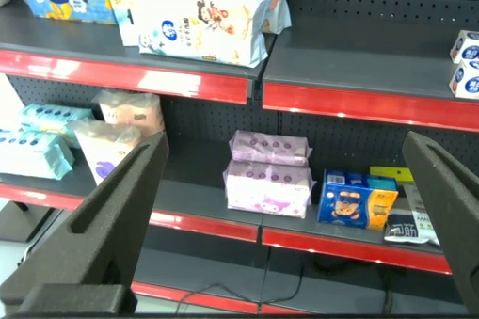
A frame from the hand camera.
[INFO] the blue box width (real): 160 millimetres
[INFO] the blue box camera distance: 692 millimetres
